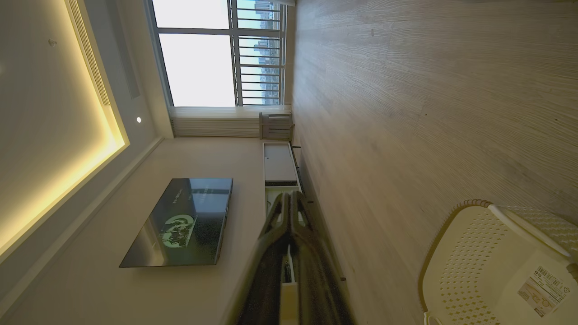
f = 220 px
The point at (x=109, y=276) lies at roughly 1.71 meters from the camera.
The distance from the camera to the point at (x=244, y=223) comes out to 2.20 meters.
Relative to the camera, the point at (x=501, y=276) sits at a depth of 0.44 meters.
In the comparison between the point at (x=250, y=156) and the point at (x=105, y=224), the closer to the camera is the point at (x=105, y=224).
Comparing how far the point at (x=277, y=43) and the point at (x=414, y=130) are from the camera, the nearer is the point at (x=414, y=130).
The point at (x=244, y=223) and the point at (x=250, y=156) sit about 1.37 meters from each other.
Straight-line distance, the point at (x=414, y=130) to the point at (x=501, y=276): 0.45 meters.
The actual distance between the point at (x=105, y=224) and the point at (x=109, y=276) is close to 0.72 meters.
